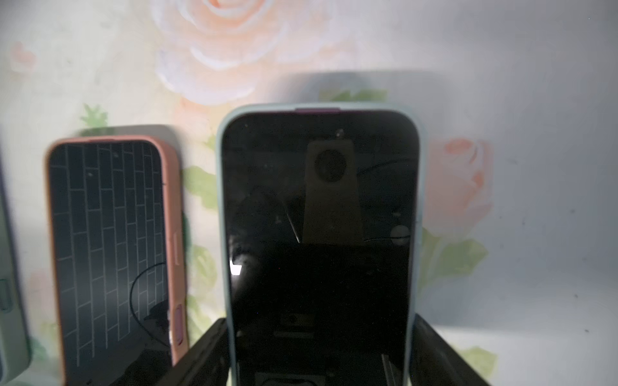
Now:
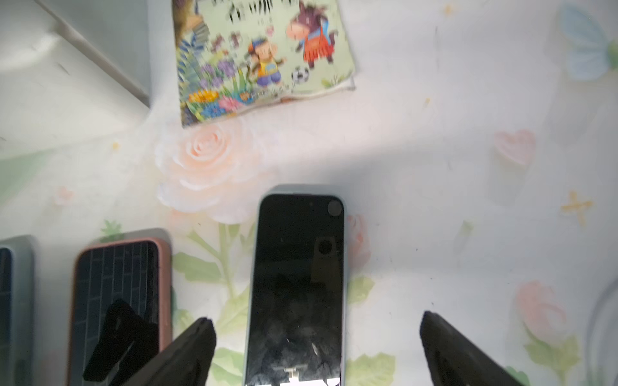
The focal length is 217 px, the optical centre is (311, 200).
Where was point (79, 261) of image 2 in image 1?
[51, 159]
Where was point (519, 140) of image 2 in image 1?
out of view
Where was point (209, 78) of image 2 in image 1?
out of view
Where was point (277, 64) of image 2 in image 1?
out of view
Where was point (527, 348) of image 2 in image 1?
out of view
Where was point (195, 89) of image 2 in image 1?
out of view
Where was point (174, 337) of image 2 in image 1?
[188, 278]
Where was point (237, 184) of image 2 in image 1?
[283, 66]
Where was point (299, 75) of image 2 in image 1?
out of view
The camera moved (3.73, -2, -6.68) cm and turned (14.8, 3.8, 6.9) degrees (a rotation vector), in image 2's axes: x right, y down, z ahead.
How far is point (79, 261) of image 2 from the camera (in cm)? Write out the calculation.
Match in image 1: (51, 159)
Lens distortion: small
With the camera's turn undone = (51, 159) rotated by (-14.8, -3.8, -6.9) degrees = (12, 250)
Parallax in x = 12 − 79 = -67 px
Pixels from centre = 12 − 311 = -299 px
Depth = (focal length × move right − pixels from centre × move ahead) ÷ parallax = (217 × 3.73 − (-299) × (-6.68)) ÷ (-67) = (809.41 − 1997.32) ÷ (-67) = -1187.91 ÷ (-67) = 17.7 cm
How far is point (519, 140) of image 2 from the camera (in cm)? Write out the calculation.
Match in image 1: out of view, so can't triangulate
Depth by eye ≈ 19.5 cm
